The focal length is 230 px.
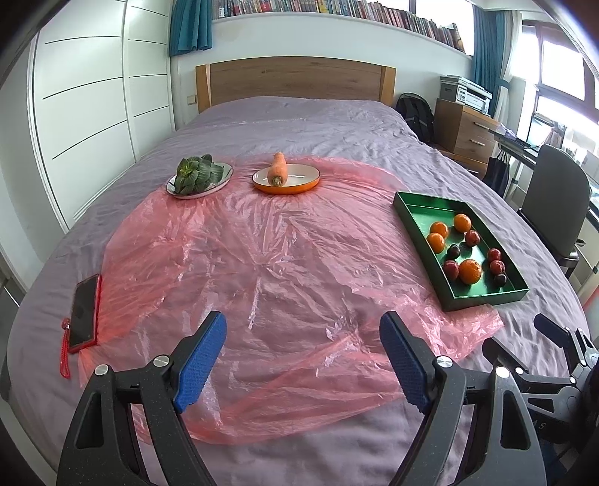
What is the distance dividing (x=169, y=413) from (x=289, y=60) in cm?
191.7

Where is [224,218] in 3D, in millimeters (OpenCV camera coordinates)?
(-149, -69, 432)

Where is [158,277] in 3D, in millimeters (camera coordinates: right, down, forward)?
(-223, 39, 313)

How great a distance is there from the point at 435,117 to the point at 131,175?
7.192ft

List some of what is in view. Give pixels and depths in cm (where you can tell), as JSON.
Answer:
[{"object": "red-cased phone", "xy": [85, 312]}, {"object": "pale plate", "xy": [221, 183], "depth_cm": 53.1}, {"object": "pink plastic sheet", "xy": [262, 262], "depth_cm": 34.6}, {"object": "orange dish", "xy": [286, 185], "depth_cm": 54.3}]

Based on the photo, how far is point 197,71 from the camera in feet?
4.065

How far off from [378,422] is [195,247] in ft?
1.212

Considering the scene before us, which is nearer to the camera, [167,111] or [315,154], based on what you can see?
[315,154]

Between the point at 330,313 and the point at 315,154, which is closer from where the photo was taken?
the point at 330,313

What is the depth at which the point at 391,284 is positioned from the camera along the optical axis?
31.1cm

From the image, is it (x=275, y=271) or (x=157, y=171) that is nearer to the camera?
(x=275, y=271)

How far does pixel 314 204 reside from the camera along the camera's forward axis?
18.27 inches

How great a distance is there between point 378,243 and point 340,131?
0.846 metres

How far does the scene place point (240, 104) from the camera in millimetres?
1253

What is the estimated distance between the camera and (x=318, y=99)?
1.274 m

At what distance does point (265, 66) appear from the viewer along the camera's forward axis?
128.9 cm

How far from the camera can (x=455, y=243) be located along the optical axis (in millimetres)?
397

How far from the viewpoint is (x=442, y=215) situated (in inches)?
18.67
